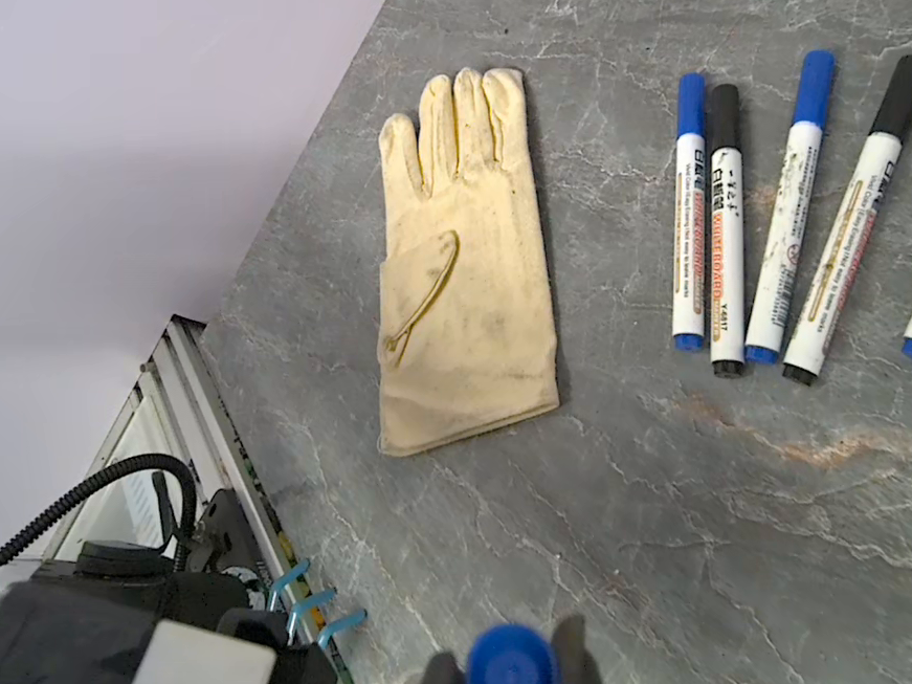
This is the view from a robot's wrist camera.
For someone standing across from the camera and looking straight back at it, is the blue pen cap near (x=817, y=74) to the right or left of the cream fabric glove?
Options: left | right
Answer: left
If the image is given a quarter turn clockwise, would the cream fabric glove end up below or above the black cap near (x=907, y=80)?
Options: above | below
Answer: above
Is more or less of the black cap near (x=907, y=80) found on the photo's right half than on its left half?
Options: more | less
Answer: more
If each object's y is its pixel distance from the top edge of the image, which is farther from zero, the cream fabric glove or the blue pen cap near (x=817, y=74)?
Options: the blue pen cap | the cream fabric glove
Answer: the cream fabric glove
